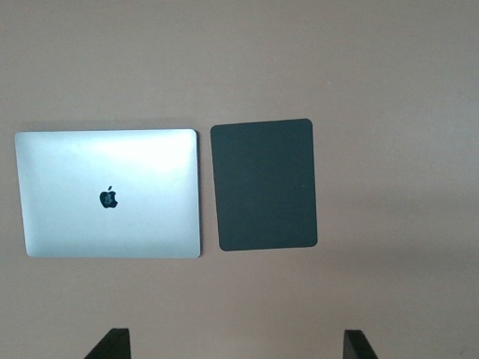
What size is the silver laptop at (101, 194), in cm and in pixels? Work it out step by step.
Real size ≈ 30.7 cm
Edge pixels: (21, 196), (198, 193)
Size in the image = √((198 - 21)² + (196 - 193)²) = 177 px
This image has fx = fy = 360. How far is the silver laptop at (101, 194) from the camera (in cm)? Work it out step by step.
Distance = focal length × real size / size in the image = 360 × 30.7 / 177 = 62.4 cm
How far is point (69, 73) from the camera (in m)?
0.583
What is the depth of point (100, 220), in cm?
61.0
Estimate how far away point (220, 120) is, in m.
0.582
